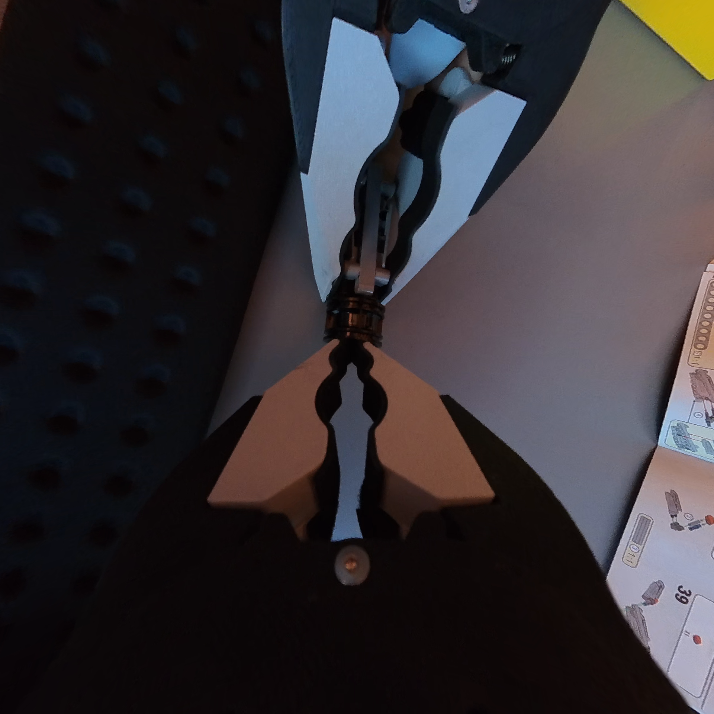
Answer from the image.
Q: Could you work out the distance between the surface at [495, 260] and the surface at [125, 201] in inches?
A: 7.9 inches
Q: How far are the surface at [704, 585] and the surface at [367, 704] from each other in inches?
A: 14.3 inches
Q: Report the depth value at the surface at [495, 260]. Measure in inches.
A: 7.9 inches
